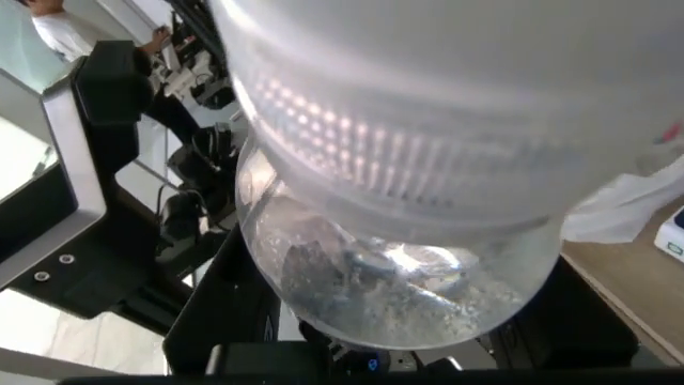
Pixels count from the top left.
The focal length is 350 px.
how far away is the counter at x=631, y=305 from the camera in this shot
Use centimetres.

about 48.4cm

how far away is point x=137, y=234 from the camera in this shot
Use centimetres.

about 26.3cm

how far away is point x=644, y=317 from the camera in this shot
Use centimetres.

about 47.0cm

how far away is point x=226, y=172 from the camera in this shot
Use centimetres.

about 63.7cm

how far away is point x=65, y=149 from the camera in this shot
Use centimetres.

about 19.5cm

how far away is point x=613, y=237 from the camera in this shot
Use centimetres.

about 49.6cm

